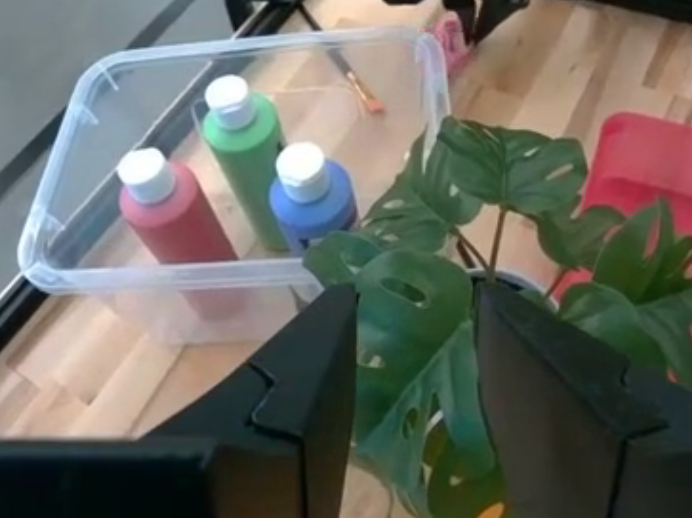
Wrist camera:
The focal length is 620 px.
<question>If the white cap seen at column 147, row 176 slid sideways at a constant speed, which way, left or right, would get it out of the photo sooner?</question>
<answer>Left.</answer>
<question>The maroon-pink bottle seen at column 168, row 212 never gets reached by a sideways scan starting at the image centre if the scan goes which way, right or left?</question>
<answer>Right.</answer>
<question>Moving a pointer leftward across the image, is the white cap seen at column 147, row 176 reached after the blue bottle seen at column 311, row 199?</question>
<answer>Yes.</answer>
